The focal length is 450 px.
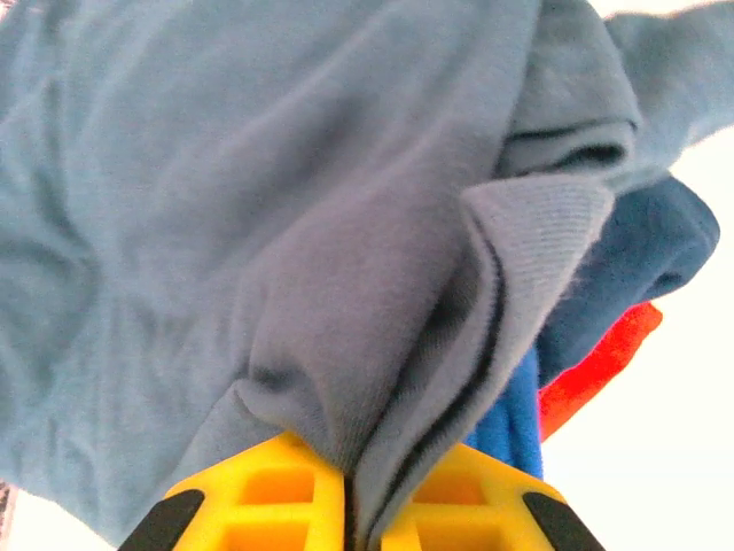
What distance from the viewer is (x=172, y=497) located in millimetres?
63

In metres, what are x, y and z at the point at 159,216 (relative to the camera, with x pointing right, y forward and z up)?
(-0.065, 0.147, 0.021)

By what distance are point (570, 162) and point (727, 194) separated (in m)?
0.192

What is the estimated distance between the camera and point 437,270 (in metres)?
0.079

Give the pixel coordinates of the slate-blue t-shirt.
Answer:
(287, 230)

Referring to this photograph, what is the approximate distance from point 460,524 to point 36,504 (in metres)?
0.341

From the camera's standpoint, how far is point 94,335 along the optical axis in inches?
6.79

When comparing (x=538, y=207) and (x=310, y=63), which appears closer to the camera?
(x=538, y=207)

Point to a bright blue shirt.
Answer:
(510,419)

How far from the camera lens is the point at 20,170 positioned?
172mm

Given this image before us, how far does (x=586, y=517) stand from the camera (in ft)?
0.694

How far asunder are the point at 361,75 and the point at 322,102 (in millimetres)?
13

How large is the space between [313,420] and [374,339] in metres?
0.017

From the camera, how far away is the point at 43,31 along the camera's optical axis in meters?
0.176

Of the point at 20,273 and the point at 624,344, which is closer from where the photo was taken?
the point at 20,273

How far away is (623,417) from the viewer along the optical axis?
21.8 cm

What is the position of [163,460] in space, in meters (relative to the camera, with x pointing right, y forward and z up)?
(-0.065, 0.149, -0.060)

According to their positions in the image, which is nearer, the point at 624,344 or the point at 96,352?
the point at 96,352

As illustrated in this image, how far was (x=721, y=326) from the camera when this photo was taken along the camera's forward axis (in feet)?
0.710
